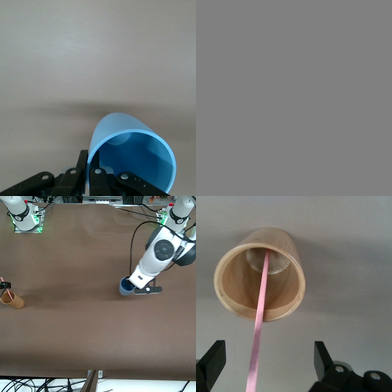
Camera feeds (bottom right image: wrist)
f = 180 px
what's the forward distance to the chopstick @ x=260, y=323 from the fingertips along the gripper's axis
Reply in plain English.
Along the gripper's pointing direction, the chopstick @ x=260, y=323 lies ahead of the fingertips by 7 millimeters.
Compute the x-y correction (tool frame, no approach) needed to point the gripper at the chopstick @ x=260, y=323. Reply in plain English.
In the plane normal to the approach direction, the tool must move to align with the chopstick @ x=260, y=323 by 11 millimeters to the left and 20 millimeters up.
